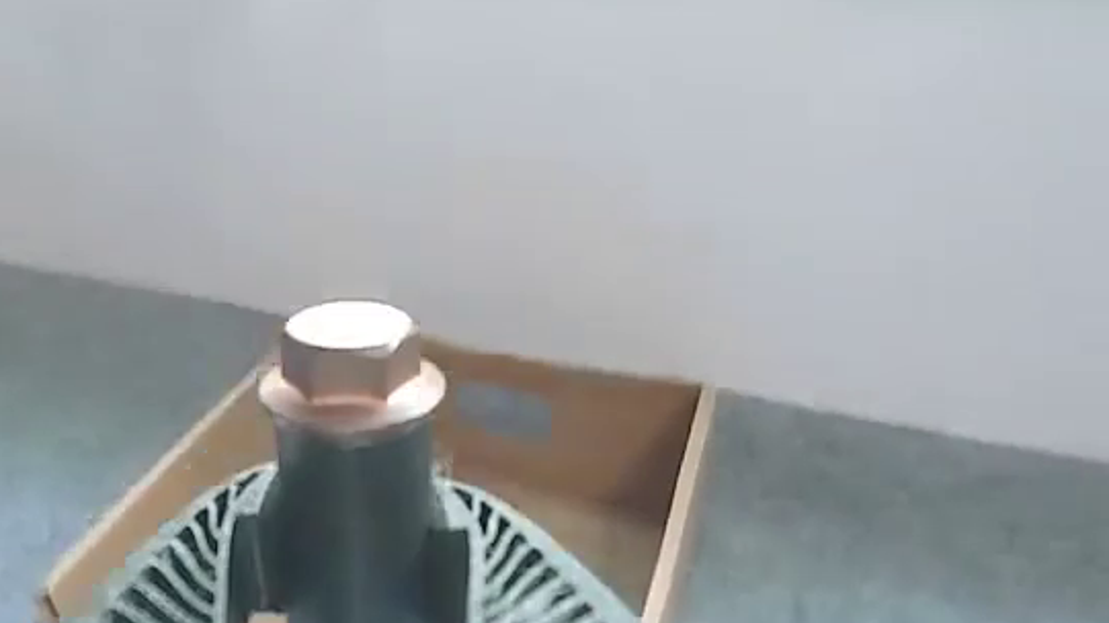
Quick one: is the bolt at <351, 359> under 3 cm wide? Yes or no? yes
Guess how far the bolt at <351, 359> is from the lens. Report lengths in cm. 10.7 cm
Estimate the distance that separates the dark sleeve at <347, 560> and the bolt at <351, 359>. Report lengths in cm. 2.4 cm
